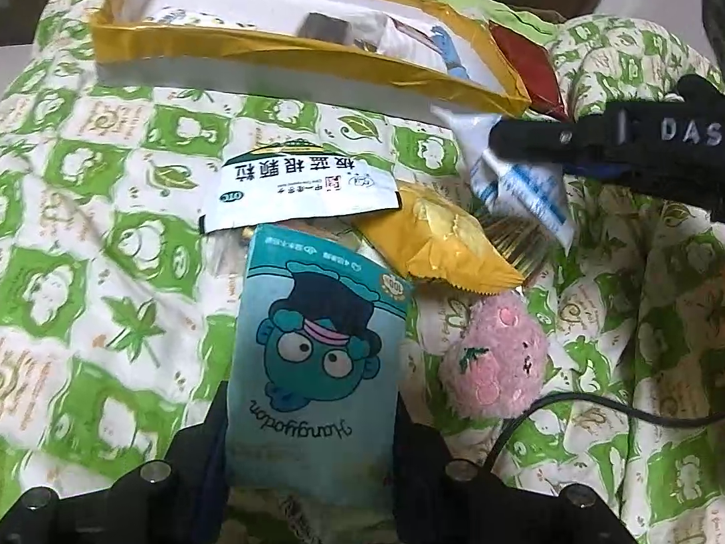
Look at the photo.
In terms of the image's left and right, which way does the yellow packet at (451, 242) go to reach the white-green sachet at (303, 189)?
left
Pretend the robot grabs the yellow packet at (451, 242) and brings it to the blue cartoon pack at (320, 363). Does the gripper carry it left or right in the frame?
left
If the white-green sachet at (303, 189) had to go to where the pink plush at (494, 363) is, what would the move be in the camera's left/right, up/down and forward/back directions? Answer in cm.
7.7 centimetres to the right, then 7.2 centimetres down, then 1.6 centimetres back
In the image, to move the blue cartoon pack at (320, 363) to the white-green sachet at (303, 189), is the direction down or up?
up
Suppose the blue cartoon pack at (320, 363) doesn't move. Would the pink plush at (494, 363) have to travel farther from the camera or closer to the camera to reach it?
closer
